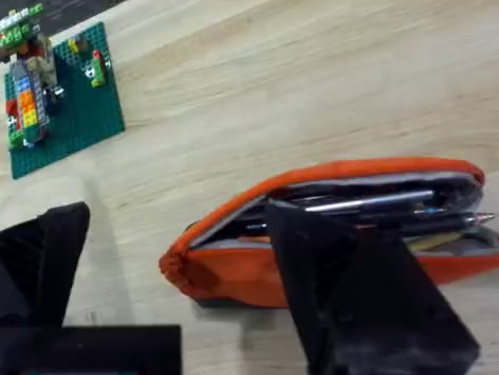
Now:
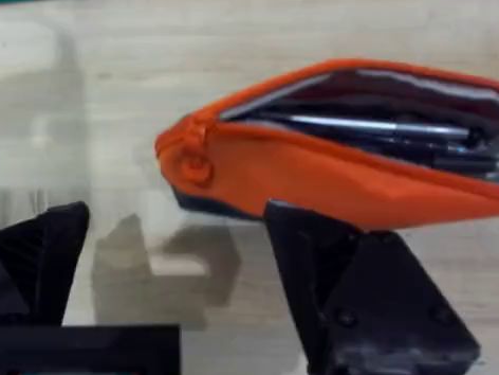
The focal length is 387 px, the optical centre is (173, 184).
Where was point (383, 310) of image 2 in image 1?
on the gripper
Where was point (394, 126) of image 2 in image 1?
[360, 203]
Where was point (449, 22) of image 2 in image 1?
[405, 78]
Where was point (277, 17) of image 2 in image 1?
[248, 118]
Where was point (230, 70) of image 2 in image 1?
[220, 174]
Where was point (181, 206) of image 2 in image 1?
[203, 305]
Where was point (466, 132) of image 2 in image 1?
[431, 192]
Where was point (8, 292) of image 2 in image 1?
on the gripper
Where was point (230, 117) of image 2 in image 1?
[198, 244]
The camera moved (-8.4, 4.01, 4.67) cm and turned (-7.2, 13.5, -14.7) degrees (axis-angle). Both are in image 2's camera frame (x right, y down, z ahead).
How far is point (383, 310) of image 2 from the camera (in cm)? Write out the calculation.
Same point in image 1: it moves with the camera, so can't triangulate
Estimated depth ≈ 11.1 cm
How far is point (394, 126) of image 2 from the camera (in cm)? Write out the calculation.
Same point in image 1: (360, 203)
Lens distortion: small
Corrected for the turn = (360, 203) rotated by (7.2, -13.5, 14.7) degrees = (254, 187)
Parallax in x = 254 - 394 = -140 px
Pixels from centre = 254 - 173 = 81 px
Depth = (focal length * move right - pixels from centre * move ahead) / parallax = (387 * (-8.4) - 81 * 4.67) / (-140) = (-3250.8 - 378.27) / (-140) = -3629.07 / (-140) = 25.9 cm
